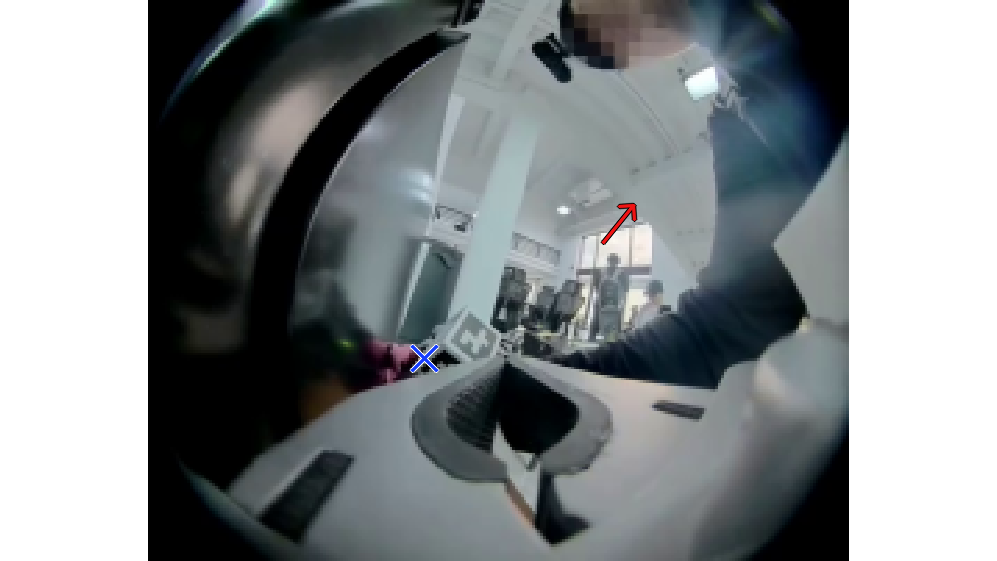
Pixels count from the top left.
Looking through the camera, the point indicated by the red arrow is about 1.764 meters away.
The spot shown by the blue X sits 0.153 meters from the camera.
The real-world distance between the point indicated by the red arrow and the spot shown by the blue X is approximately 2.637 meters.
